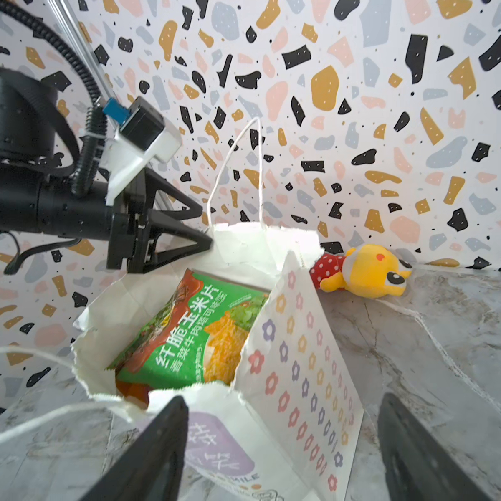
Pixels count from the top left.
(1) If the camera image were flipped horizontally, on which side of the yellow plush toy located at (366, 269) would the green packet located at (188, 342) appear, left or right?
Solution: right
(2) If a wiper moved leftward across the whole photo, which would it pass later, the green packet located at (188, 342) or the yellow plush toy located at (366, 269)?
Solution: the green packet
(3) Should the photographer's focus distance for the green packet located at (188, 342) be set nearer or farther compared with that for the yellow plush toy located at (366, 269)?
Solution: nearer
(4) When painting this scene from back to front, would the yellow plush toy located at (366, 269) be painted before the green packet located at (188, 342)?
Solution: yes
